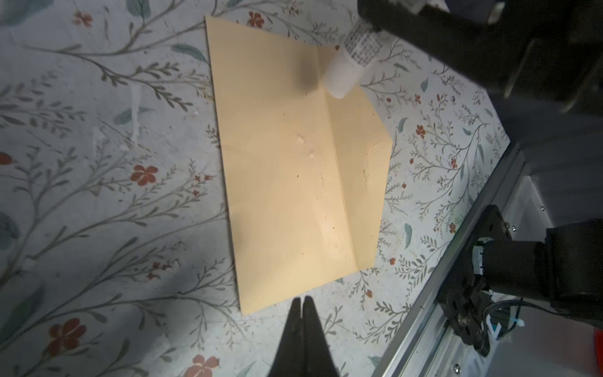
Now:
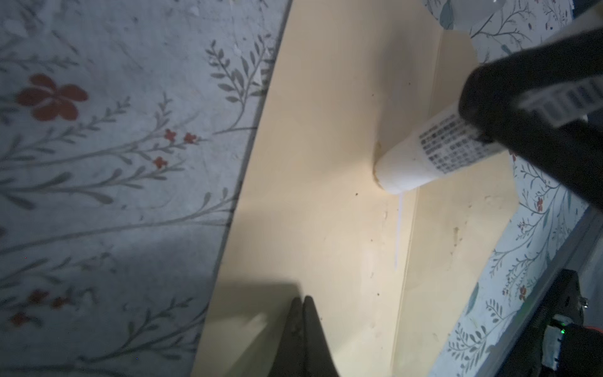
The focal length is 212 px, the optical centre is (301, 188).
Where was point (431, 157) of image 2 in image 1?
moved
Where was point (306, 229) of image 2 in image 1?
[279, 212]
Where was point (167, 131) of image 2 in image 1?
[195, 177]
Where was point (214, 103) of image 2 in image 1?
[215, 157]
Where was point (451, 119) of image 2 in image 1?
moved
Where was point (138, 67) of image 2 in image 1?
[176, 150]
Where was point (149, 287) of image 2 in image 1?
[202, 255]
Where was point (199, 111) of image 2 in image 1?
[208, 163]
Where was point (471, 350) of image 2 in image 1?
[415, 272]
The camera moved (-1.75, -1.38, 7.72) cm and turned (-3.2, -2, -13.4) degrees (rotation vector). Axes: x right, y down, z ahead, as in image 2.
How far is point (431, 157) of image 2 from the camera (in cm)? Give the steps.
In image 1: it moved, so can't triangulate
Depth: about 9.1 cm
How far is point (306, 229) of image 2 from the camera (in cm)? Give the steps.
In image 1: (279, 212)
Lens distortion: small
With the camera's turn undone = (279, 212) rotated by (3.2, 2, 13.4) degrees = (283, 195)
Disparity in y = 195 - 229 = -34 px
Pixels from centre = 195 - 188 = 7 px
Depth = (focal length * move down - pixels from centre * move ahead) / disparity = (212 * (-1.38) - 7 * 7.72) / (-34) = (-292.56 - 54.04) / (-34) = -346.6 / (-34) = 10.2 cm
